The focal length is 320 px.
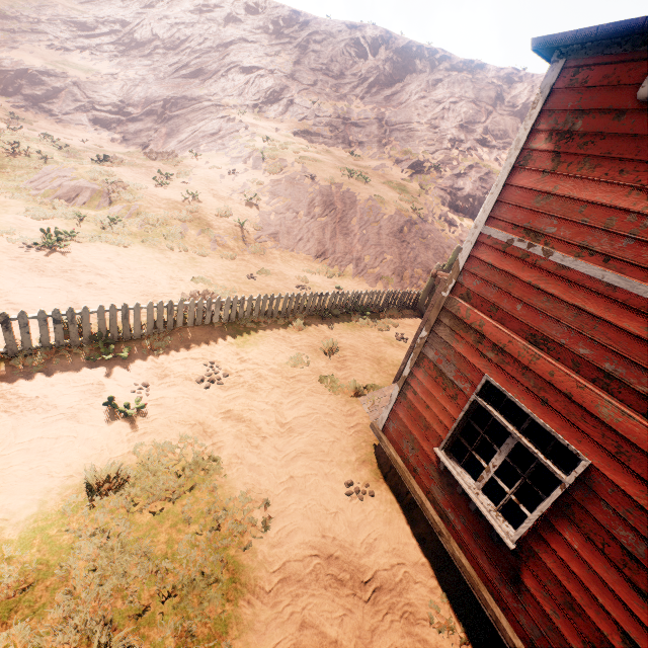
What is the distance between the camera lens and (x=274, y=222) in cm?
1730

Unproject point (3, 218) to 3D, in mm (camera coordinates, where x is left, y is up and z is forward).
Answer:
(11235, 3710, 11359)

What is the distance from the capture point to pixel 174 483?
16.9 feet

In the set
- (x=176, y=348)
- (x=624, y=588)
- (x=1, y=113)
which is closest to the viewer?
(x=624, y=588)

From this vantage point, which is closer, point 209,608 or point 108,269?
point 209,608

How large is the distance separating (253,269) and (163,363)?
23.4ft

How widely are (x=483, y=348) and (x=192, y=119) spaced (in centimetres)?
3330

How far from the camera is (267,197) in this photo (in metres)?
18.4

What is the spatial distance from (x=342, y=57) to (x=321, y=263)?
122 ft

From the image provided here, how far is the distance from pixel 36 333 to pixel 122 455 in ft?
13.4

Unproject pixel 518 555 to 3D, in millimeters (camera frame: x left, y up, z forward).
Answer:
(-2340, -2778, 3891)

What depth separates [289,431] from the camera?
6.83m

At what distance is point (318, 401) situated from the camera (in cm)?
762

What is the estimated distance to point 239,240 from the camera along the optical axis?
49.9 feet

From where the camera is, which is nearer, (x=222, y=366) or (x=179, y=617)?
(x=179, y=617)

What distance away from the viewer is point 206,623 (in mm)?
3896

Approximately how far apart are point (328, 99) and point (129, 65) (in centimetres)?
2251

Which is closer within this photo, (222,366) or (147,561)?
(147,561)

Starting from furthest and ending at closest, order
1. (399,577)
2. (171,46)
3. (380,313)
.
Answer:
(171,46) > (380,313) > (399,577)

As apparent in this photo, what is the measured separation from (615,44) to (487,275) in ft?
8.46

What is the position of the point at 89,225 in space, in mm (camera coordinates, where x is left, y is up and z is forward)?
(9241, 3892, 12773)

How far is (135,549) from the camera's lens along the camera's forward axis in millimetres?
4277

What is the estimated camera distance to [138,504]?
4.82m
